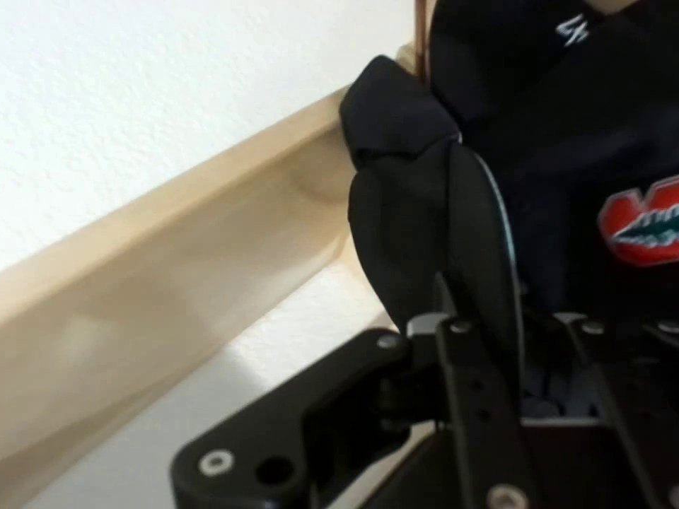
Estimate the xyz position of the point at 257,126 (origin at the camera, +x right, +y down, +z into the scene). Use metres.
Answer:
(-0.089, -0.140, 0.578)

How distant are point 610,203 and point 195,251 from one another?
193mm

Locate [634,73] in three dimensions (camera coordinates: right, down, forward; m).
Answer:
(0.109, -0.067, 0.184)

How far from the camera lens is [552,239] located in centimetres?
22.2

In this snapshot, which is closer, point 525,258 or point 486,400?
point 486,400

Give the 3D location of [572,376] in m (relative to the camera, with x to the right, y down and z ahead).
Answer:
(0.046, 0.024, 0.099)

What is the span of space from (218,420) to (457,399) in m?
0.375

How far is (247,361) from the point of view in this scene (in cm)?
45.3

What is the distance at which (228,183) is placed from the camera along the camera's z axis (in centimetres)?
24.1

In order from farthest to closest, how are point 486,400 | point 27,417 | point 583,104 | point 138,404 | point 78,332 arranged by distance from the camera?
1. point 138,404
2. point 27,417
3. point 78,332
4. point 583,104
5. point 486,400

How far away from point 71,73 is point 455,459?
1.973ft

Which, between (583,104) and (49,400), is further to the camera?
(49,400)

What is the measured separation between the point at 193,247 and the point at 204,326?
0.124 meters

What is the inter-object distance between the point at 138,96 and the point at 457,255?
1.654 ft

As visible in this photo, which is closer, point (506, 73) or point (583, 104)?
point (583, 104)

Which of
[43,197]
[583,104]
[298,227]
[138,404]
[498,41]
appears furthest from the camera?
[43,197]

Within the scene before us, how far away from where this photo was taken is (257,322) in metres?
0.467

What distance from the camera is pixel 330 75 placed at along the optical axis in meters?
0.635

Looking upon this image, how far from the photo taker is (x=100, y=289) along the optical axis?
0.229 m

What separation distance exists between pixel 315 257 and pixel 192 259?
187 millimetres

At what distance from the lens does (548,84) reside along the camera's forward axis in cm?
20.4

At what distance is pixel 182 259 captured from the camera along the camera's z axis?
0.862 feet

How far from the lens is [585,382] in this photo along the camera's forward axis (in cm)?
9.9
